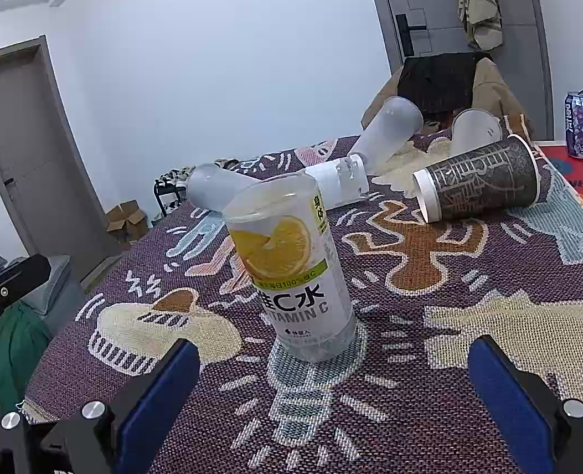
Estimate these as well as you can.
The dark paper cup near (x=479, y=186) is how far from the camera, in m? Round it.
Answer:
Looks like 0.32 metres.
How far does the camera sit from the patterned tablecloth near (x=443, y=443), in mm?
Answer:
Close to 159 millimetres.
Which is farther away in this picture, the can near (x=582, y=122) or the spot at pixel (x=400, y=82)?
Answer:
The spot at pixel (x=400, y=82) is deeper.
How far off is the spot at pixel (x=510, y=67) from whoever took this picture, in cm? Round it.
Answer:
It's about 136 centimetres away.
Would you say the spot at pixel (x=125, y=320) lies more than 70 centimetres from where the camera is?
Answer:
no
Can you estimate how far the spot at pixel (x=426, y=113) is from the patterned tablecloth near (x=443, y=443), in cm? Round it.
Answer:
Best guess: 106 centimetres.
